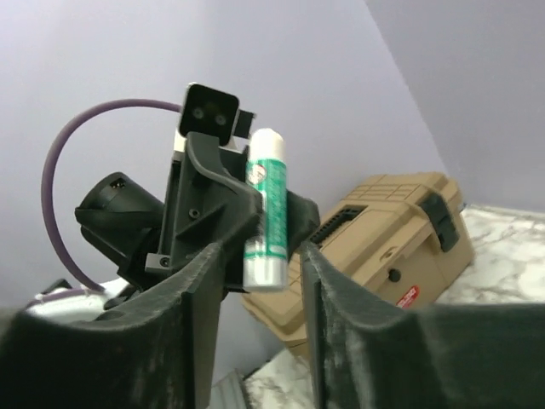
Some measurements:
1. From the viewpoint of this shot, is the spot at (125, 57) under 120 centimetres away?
yes
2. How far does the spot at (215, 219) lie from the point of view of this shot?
That's 17.4 centimetres.
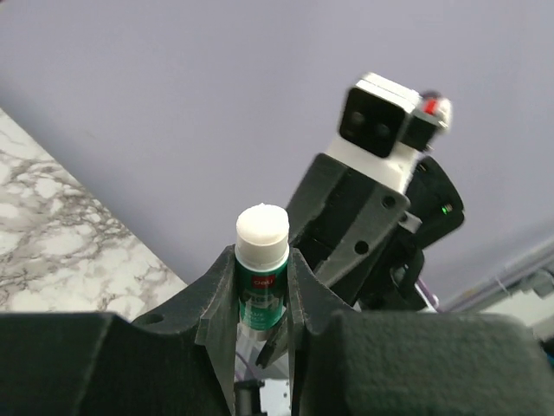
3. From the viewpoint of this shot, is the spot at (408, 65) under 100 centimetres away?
yes
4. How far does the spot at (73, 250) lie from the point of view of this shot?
That's 59.1 centimetres.
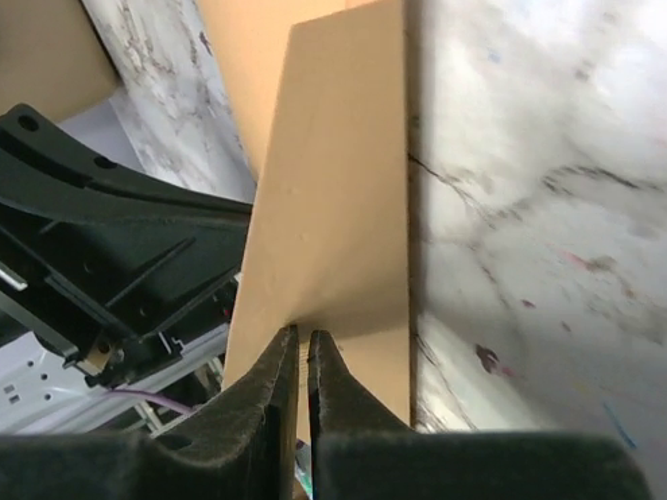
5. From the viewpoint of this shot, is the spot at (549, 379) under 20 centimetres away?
yes
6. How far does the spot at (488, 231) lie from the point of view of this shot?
That's 10.2 centimetres.
